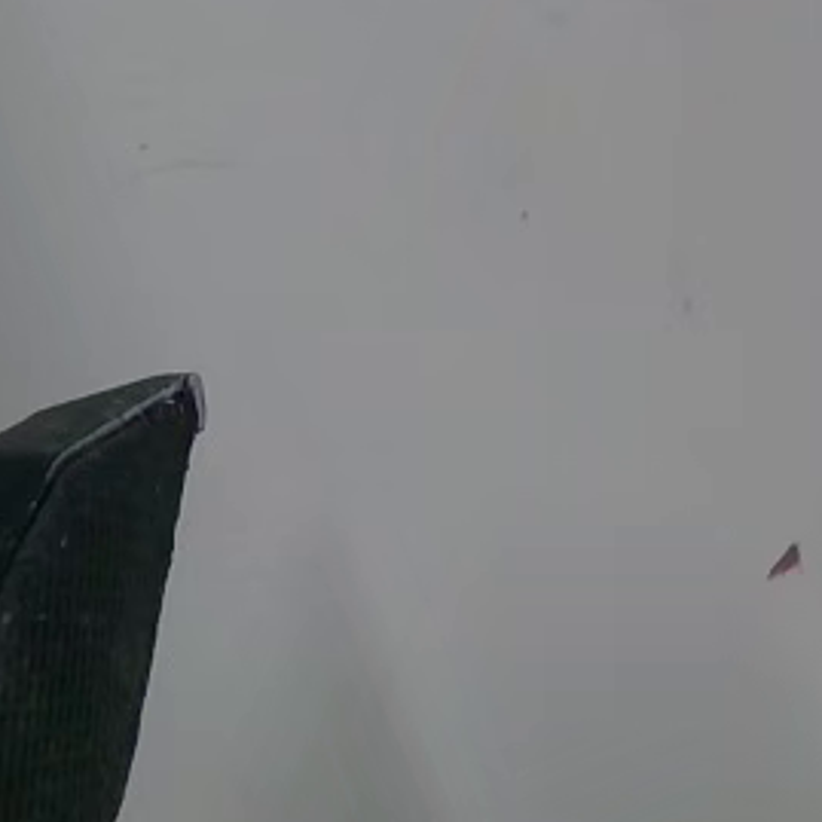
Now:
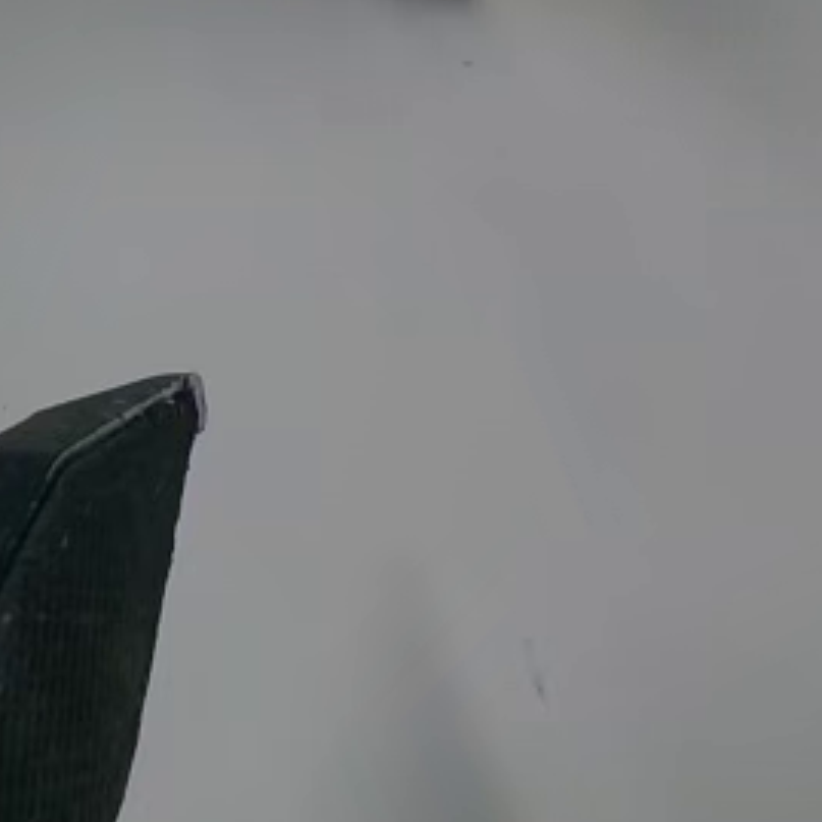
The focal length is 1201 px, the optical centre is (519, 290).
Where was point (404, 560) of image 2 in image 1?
[581, 228]
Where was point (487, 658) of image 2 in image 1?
[658, 311]
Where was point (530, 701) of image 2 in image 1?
[697, 346]
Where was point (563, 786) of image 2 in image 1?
[729, 413]
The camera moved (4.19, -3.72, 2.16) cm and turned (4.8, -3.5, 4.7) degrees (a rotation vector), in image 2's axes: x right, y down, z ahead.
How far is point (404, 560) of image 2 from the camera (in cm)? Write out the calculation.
Same point in image 1: (581, 228)
Lens distortion: small
Corrected for the turn = (581, 228) rotated by (-4.8, 3.5, -4.7) degrees = (654, 321)
Parallax in x = 654 - 404 = 250 px
Pixels from centre = 654 - 519 = 135 px
Depth = (focal length · move right - pixels from centre · move ahead) / parallax = (1201 · 4.19 - 135 · 2.16) / 250 = (5032.19 - 291.6) / 250 = 4740.59 / 250 = 19.0 cm
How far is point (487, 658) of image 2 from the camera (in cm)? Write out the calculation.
Same point in image 1: (658, 311)
Lens distortion: small
Corrected for the turn = (658, 311) rotated by (-4.8, 3.5, -4.7) degrees = (739, 398)
Parallax in y = 398 - 658 = -260 px
Pixels from centre = 398 - 290 = 108 px
Depth = (focal length · move down - pixels from centre · move ahead) / parallax = (1201 · (-3.72) - 108 · 2.16) / (-260) = (-4467.72 - 233.28) / (-260) = -4701 / (-260) = 18.1 cm
